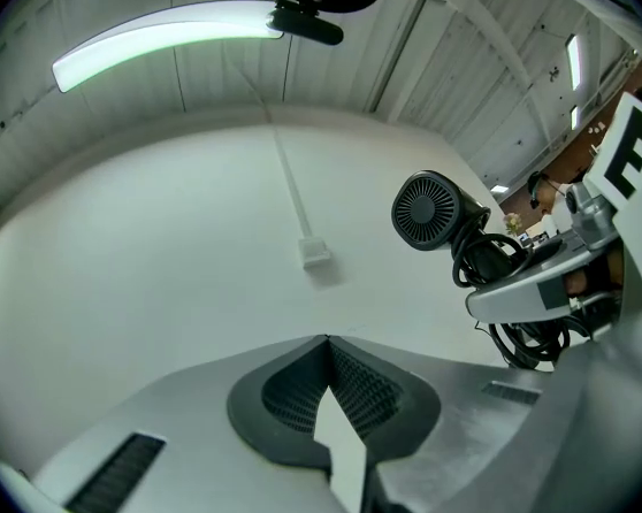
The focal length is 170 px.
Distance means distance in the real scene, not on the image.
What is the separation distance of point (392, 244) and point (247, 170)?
25.20 inches

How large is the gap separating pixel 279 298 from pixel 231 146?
2.367ft

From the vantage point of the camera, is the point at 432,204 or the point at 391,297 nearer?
the point at 432,204

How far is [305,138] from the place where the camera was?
79.4 centimetres

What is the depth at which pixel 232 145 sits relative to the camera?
68.1 cm

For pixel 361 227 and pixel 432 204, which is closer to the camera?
pixel 432 204

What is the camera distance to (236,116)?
799 mm

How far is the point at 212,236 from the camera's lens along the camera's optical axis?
1.647 ft

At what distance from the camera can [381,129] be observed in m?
1.069

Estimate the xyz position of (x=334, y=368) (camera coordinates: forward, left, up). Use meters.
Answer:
(0.099, -0.008, -0.071)

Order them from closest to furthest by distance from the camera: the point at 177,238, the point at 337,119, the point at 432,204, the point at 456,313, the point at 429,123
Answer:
1. the point at 432,204
2. the point at 177,238
3. the point at 456,313
4. the point at 337,119
5. the point at 429,123

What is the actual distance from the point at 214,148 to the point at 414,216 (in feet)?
2.956

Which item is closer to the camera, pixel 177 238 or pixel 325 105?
pixel 177 238

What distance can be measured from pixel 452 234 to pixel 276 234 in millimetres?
498

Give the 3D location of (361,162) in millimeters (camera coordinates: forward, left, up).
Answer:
(787, -202, 471)

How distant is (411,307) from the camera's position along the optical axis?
1.747 ft

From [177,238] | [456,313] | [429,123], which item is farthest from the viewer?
[429,123]

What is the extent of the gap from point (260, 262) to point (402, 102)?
1700mm

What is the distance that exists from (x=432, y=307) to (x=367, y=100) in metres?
1.691

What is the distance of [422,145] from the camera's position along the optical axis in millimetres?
1132

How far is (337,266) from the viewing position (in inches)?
21.44

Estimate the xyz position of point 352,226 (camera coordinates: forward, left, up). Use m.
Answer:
(0.614, -0.114, 0.111)

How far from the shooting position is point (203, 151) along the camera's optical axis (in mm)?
635
